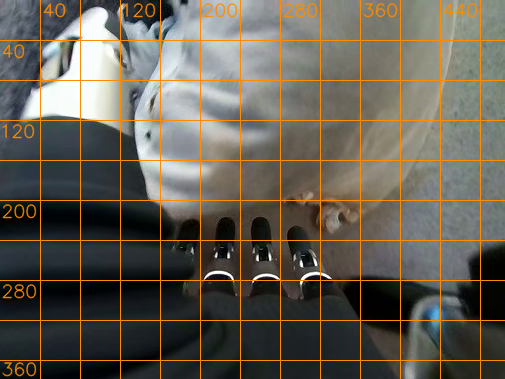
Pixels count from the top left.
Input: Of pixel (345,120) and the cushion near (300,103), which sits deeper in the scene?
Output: pixel (345,120)
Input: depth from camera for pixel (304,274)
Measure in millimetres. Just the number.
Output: 108
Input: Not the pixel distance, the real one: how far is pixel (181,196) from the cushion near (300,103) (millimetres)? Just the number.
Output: 78
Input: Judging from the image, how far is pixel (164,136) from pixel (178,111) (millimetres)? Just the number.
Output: 15
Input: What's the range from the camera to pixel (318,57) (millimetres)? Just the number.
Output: 123
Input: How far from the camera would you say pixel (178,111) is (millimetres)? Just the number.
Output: 125
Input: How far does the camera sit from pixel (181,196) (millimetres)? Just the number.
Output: 126
